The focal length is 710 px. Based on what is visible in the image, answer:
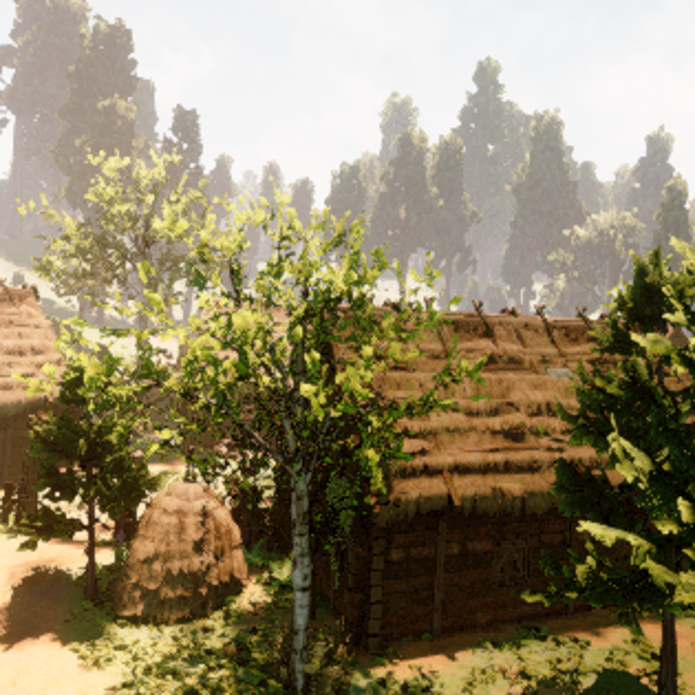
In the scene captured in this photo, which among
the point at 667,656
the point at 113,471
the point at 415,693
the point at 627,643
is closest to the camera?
the point at 667,656

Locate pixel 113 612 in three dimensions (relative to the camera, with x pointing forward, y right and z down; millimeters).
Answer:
(19209, -5768, 6660)

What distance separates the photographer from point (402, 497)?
16.7 m

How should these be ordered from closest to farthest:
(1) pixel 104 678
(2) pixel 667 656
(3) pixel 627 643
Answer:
(2) pixel 667 656 → (1) pixel 104 678 → (3) pixel 627 643

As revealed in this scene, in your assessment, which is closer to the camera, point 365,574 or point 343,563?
point 365,574

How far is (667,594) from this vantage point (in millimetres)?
11993

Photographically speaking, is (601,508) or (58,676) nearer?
(601,508)

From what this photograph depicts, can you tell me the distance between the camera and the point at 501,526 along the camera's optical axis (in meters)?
18.0

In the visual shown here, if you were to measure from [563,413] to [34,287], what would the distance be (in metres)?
28.5

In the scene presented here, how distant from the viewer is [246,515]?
76.0 ft

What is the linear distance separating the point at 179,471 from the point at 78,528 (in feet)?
46.0

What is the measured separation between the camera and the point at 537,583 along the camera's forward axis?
18.5 m

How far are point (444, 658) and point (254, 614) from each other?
5042mm

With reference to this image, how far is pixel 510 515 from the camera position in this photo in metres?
18.1

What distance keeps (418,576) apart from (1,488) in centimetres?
1937

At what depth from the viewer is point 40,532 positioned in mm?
18475

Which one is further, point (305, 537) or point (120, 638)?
point (120, 638)

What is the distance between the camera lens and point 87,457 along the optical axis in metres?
18.9

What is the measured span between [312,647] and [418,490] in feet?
14.4

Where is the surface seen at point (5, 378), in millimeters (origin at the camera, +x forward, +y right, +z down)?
(30054, -13429, 1130)

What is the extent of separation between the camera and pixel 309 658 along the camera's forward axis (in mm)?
16815

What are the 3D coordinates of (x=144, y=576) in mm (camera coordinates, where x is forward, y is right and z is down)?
(18845, -4935, 5702)

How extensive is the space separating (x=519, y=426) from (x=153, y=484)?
10.2 meters
